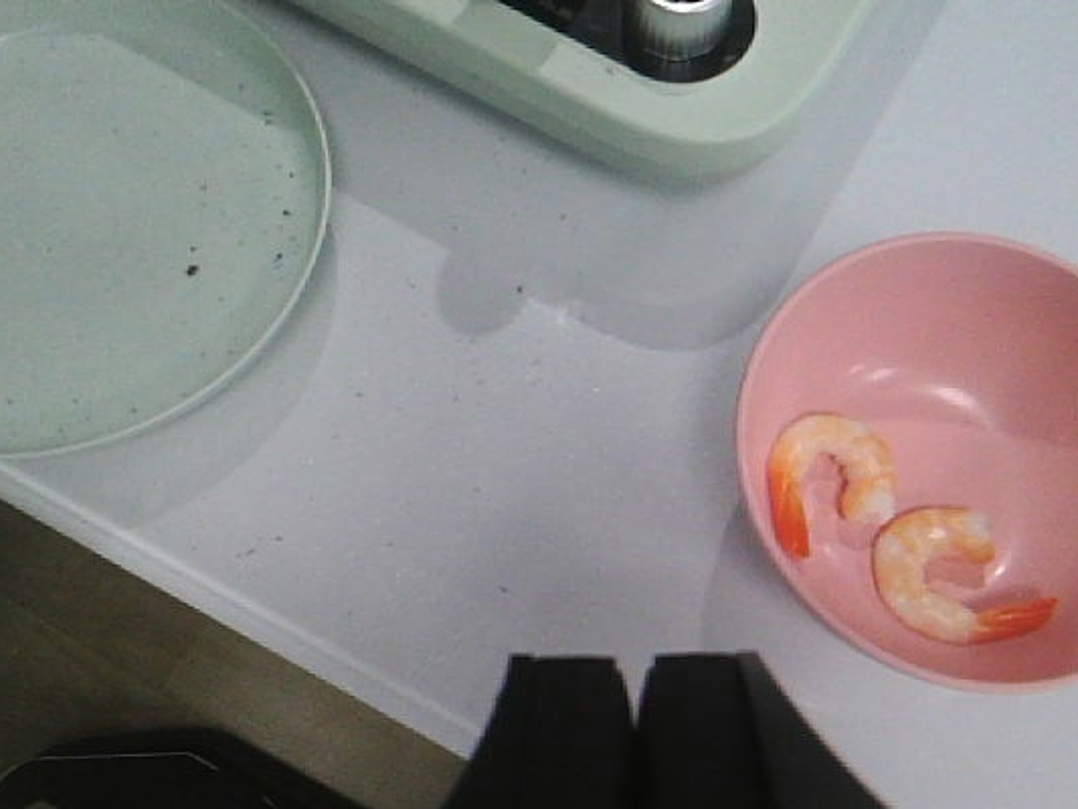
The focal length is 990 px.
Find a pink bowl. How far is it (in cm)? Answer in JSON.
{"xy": [1024, 399], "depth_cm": 32.2}
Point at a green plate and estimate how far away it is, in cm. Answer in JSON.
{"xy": [152, 160], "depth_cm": 35.0}
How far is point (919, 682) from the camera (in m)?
0.310
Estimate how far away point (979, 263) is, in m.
0.298
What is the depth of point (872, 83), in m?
0.381
